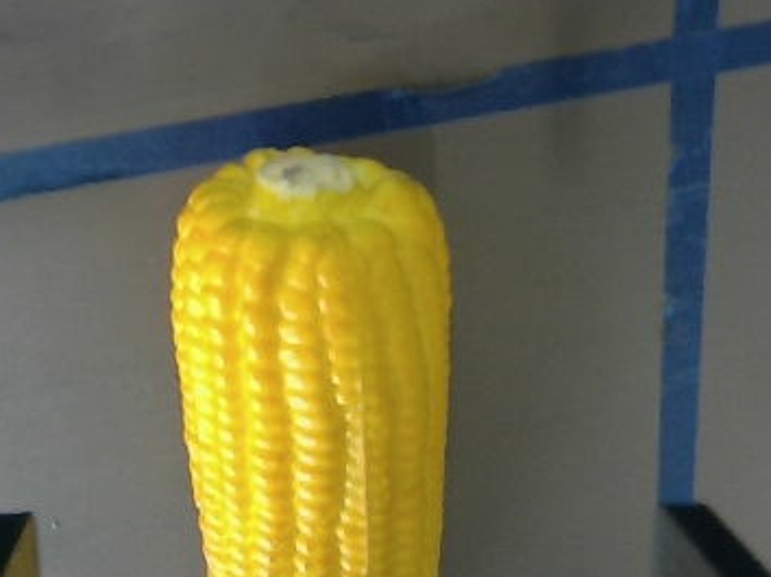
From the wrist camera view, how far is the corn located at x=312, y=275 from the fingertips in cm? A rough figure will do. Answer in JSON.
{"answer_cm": 4}
